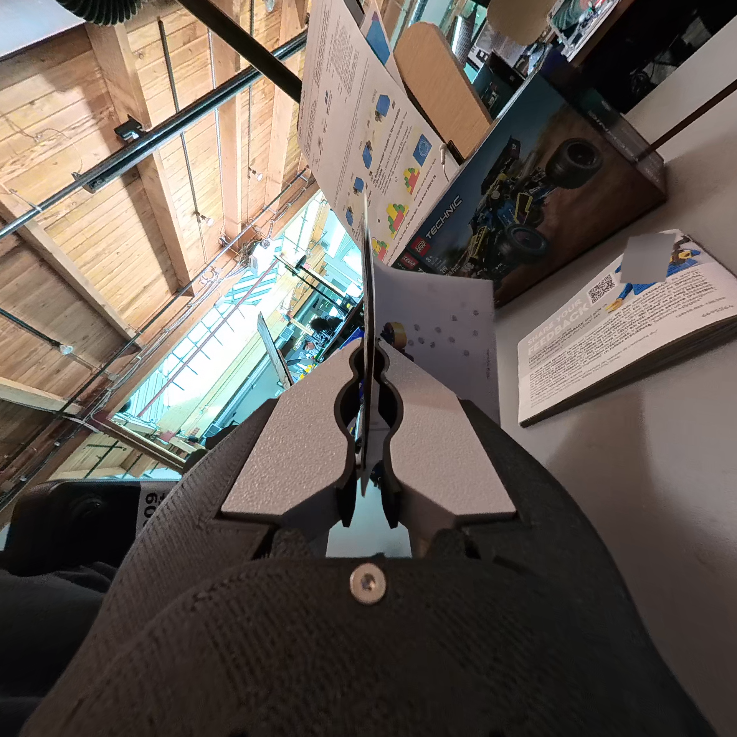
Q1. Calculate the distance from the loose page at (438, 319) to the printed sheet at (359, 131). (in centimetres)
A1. 50.2 centimetres

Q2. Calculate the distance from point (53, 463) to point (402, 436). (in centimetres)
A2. 626.7 centimetres

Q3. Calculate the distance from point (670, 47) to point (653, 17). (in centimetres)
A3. 20.6 centimetres

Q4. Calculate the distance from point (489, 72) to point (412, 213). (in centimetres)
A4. 125.6 centimetres

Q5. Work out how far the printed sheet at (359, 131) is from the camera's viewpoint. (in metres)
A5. 0.507 metres

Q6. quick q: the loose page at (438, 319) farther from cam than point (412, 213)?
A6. no

